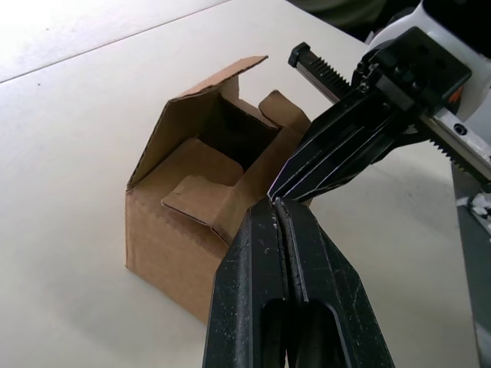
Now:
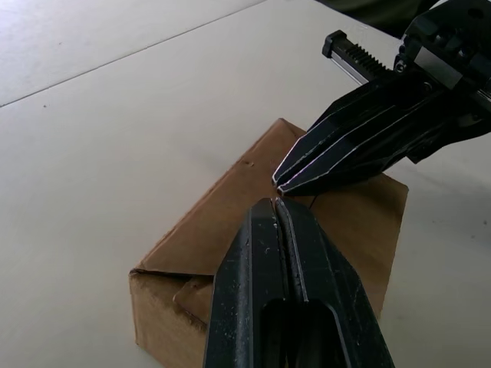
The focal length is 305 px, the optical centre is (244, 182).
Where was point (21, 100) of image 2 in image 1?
[16, 78]
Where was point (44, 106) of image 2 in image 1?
[38, 84]
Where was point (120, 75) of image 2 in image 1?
[105, 61]
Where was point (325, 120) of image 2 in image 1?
moved
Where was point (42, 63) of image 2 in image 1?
[32, 46]
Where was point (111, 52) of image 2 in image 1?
[96, 39]
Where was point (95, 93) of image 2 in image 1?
[82, 75]
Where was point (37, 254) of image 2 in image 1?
[42, 202]
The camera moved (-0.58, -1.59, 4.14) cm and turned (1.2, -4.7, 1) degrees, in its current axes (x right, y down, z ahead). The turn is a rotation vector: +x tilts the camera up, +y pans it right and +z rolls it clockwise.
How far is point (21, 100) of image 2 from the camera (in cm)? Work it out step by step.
Match in image 1: (16, 78)
Lens distortion: small
Corrected for the turn = (16, 78) rotated by (-1.2, 4.7, -1) degrees = (53, 94)
Parallax in x = 53 − 21 = 32 px
Pixels from centre = 53 − 244 = -191 px
Depth = (focal length × move right − pixels from centre × move ahead) ÷ parallax = (305 × (-0.58) − (-191) × 4.14) ÷ 32 = (-176.9 − (-790.74)) ÷ 32 = 613.84 ÷ 32 = 19.2 cm
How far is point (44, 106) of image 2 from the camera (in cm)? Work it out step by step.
Match in image 1: (38, 84)
Lens distortion: small
Corrected for the turn = (38, 84) rotated by (-1.2, 4.7, -1) degrees = (72, 99)
Parallax in x = 72 − 44 = 28 px
Pixels from centre = 72 − 244 = -172 px
Depth = (focal length × move right − pixels from centre × move ahead) ÷ parallax = (305 × (-0.58) − (-172) × 4.14) ÷ 28 = (-176.9 − (-712.08)) ÷ 28 = 535.18 ÷ 28 = 19.1 cm
